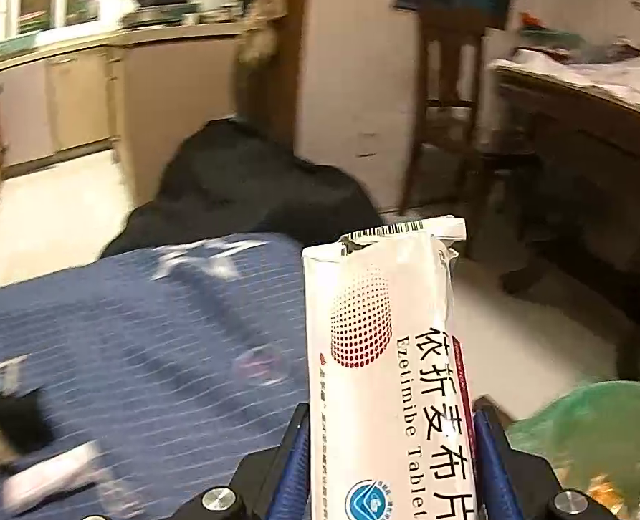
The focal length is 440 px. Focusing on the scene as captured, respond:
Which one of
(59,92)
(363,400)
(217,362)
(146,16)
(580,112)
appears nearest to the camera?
(363,400)

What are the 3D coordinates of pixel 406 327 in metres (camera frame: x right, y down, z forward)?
(0.023, 0.018, 0.116)

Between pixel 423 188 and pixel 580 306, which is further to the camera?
pixel 423 188

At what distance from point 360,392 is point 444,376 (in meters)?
0.02

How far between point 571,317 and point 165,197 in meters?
1.41

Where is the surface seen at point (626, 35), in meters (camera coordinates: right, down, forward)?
(1.299, -1.073, 1.439)

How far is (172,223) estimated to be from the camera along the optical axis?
1.24 meters

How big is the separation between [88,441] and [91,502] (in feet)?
0.18

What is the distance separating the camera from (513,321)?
125.5 centimetres

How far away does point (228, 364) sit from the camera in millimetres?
371

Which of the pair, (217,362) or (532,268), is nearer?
(217,362)

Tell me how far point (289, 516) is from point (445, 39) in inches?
72.44

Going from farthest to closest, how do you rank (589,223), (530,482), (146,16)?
(146,16), (589,223), (530,482)

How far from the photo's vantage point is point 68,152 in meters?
2.65

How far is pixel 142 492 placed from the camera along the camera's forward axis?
0.26 meters

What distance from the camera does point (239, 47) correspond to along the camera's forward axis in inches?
58.73

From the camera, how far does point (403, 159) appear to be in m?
1.83

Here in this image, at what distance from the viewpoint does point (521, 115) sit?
101.7 cm

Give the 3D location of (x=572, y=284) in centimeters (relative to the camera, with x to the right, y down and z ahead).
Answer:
(74.5, 6.2, 115.7)

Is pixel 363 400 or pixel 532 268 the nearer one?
pixel 363 400

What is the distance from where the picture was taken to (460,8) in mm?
1555

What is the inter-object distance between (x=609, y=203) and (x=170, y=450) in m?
1.33

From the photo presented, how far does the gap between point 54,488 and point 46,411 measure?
0.305 ft
